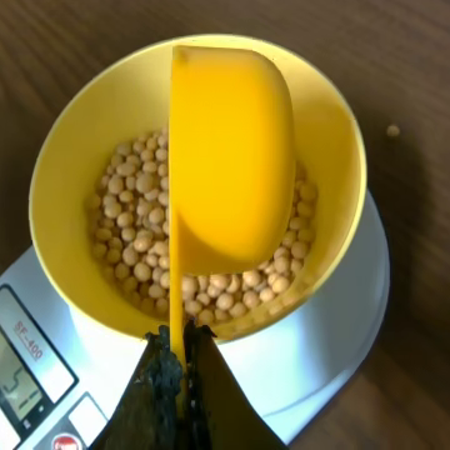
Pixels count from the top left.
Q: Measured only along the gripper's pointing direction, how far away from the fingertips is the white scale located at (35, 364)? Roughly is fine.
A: 8cm more.
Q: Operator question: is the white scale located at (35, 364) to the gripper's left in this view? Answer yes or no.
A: yes
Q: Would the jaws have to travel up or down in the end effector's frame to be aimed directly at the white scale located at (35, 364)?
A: Move the gripper down.
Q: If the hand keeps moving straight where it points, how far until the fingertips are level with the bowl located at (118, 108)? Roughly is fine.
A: 11cm or so.
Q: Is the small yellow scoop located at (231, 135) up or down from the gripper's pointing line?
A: Move the gripper up.
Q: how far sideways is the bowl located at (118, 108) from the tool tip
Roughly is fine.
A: From here, 2cm left.
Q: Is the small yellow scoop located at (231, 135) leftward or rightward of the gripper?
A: Right.
